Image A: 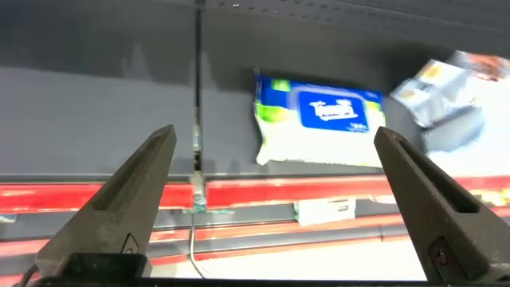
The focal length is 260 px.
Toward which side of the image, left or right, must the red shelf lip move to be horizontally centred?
Right

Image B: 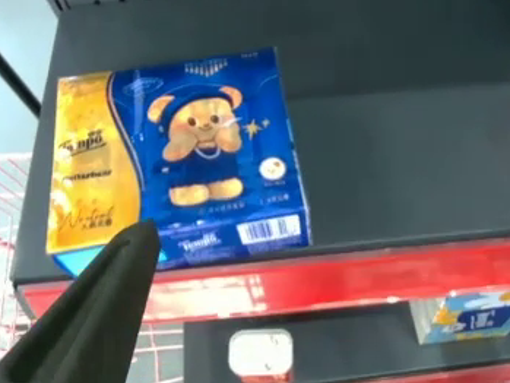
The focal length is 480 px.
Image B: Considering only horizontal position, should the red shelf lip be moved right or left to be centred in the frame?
Left

